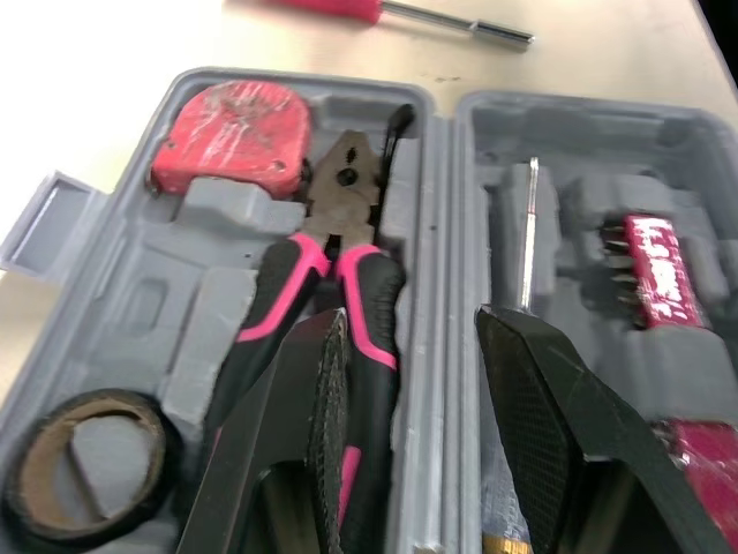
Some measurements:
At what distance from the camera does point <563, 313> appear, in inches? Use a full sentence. From the viewpoint of this photo, point <563, 313> is 6.4 inches away.
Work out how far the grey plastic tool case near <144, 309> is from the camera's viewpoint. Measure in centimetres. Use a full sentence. The grey plastic tool case near <144, 309> lies at roughly 15.4 centimetres from the camera.
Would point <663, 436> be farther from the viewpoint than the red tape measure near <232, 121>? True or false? False
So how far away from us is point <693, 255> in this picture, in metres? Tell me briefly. The distance between the lens and point <693, 255> is 0.159 metres.
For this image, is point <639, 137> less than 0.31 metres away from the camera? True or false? True
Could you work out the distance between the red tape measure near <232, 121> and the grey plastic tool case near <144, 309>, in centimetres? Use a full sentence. The segment joining the red tape measure near <232, 121> and the grey plastic tool case near <144, 309> has a length of 8.2 centimetres.
